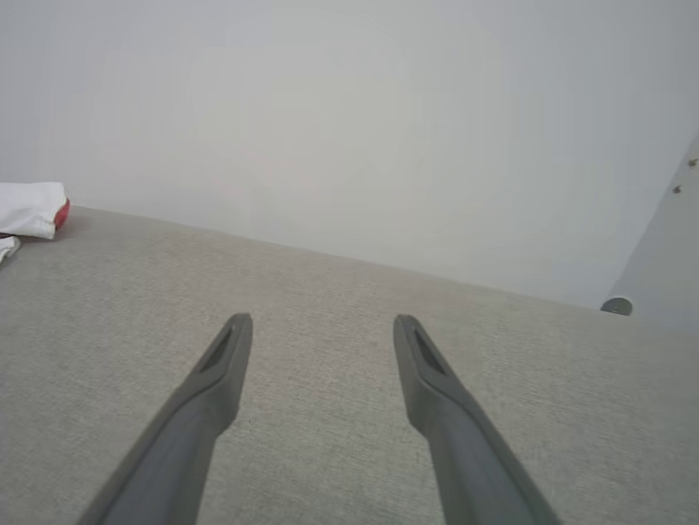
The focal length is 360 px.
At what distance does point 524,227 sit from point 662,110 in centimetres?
20.3

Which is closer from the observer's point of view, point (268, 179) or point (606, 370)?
point (606, 370)

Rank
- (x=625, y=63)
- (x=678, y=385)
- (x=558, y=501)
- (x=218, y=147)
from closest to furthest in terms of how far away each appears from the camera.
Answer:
(x=558, y=501) < (x=678, y=385) < (x=625, y=63) < (x=218, y=147)

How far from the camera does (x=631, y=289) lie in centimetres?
56.2

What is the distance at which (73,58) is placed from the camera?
538 millimetres

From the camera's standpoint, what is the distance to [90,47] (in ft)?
1.726

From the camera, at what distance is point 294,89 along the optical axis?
0.512m

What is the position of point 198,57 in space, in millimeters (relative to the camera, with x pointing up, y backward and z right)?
(305, -512, -224)

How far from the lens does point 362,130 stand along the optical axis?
0.523 m

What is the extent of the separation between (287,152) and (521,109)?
0.327 meters

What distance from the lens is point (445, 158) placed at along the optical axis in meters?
0.519

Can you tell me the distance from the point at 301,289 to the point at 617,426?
245 millimetres

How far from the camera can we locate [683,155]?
465mm

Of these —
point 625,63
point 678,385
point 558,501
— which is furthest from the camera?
point 625,63

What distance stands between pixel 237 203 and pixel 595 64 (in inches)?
20.89

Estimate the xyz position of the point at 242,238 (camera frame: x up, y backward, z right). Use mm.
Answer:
(28, -422, -128)

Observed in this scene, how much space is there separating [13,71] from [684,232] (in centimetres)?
108.8

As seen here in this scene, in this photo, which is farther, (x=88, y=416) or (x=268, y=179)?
(x=268, y=179)

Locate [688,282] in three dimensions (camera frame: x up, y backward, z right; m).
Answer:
(-0.029, -0.543, 0.484)

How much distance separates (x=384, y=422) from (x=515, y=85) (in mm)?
442

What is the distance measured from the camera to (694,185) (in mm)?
483

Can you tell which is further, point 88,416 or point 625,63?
point 625,63

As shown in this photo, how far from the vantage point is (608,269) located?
21.47 inches
